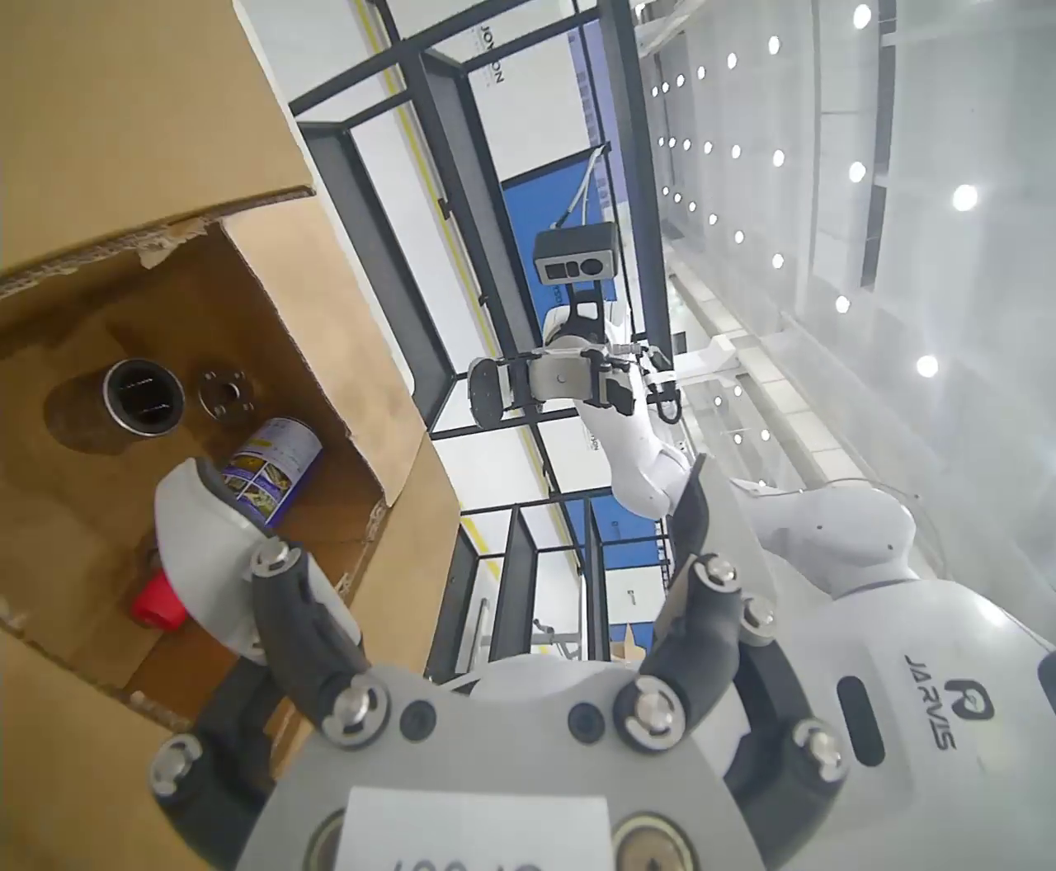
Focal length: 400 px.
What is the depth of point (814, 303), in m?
4.828
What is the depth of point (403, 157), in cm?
244.0
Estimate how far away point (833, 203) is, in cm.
415.4
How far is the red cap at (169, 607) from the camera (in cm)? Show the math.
Physical size ≈ 3.4 cm
Endpoints: (142, 589), (186, 619)
Apparent size = sqrt((186 - 142)^2 + (619 - 589)^2) = 53 px
Distance = focal length * physical size / apparent size = 400 * 3.4 / 53 = 25.7 cm
